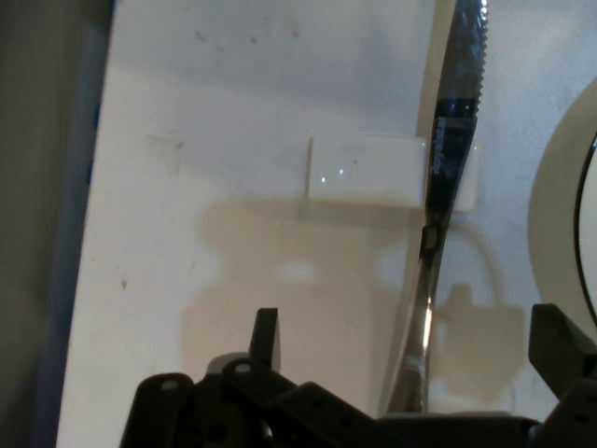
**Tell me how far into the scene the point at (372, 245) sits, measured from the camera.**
~0.269 m

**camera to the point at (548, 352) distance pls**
~0.158 m

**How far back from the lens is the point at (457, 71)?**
~0.254 m

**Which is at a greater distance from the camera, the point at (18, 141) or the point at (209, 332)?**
The point at (18, 141)

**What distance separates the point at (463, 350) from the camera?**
~0.263 m

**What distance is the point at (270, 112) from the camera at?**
~0.276 m

